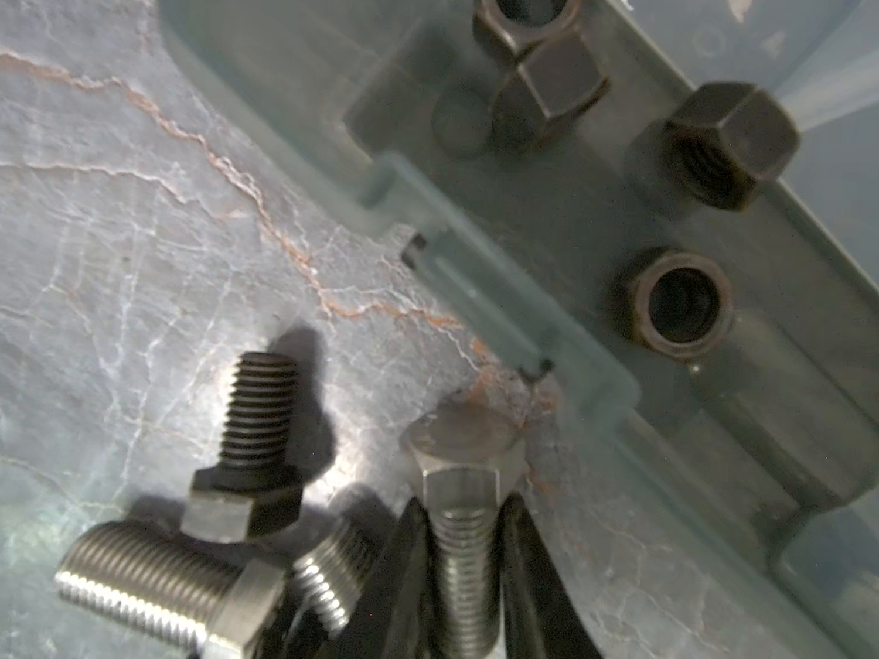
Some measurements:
**Question:** Turning the image 90 degrees clockwise, in which half would the black screw @ (251, 444) land, bottom or top? Format: JSON
**Answer:** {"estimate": "top"}

**Question:** Suppose a robot must pull the thick silver screw @ (160, 590), not push it, so it ends up further off-centre in the image. Which side of the thick silver screw @ (160, 590) should the gripper hold, left or right? Format: JSON
**Answer:** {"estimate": "left"}

